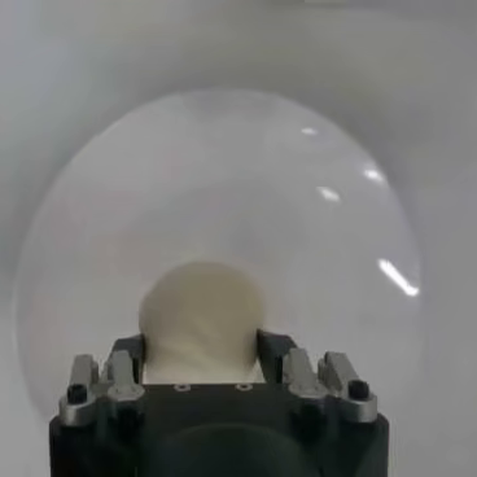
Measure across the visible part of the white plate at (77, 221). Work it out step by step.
Physical size ≈ 30.6 cm
Edges: (25, 242), (419, 282)
Size in the image = √((419 - 25)² + (282 - 242)²) = 396 px
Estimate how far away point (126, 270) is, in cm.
31.3
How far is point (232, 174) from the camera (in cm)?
32.5
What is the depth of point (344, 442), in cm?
13.9
